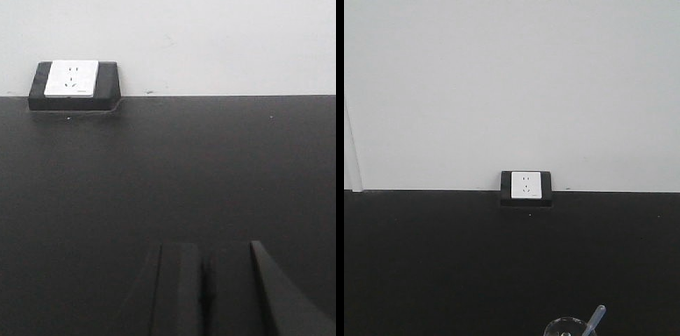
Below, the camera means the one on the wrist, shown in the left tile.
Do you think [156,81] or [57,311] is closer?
[57,311]

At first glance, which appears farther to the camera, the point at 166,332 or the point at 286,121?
the point at 286,121

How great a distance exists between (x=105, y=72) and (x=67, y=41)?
92 mm

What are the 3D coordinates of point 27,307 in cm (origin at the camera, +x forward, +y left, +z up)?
(34.8, 10.7, -10.8)

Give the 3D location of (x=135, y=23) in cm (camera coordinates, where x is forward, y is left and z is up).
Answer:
(80.4, 5.9, 26.8)

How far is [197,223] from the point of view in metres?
0.440

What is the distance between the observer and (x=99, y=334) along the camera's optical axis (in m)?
0.319

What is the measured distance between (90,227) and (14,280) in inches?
3.53

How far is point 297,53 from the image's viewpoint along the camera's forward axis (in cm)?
80.1

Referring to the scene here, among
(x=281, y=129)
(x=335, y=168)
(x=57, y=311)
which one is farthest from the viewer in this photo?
(x=281, y=129)

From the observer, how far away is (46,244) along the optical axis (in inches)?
16.60

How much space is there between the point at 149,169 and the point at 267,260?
17.95 inches

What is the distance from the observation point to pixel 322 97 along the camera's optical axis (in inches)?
31.70

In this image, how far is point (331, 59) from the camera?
80.0 centimetres

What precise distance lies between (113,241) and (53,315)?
3.85 inches

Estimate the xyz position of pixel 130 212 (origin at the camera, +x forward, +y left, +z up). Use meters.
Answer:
(0.466, 0.040, -0.048)

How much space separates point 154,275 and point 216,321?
19 millimetres

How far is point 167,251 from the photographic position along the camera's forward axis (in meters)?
0.108

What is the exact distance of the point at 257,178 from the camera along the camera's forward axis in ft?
1.709

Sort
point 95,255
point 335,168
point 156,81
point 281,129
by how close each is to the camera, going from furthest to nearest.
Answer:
point 156,81
point 281,129
point 335,168
point 95,255

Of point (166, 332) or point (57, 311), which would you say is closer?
point (166, 332)

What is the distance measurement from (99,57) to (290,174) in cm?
47.5

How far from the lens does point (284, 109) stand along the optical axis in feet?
2.476
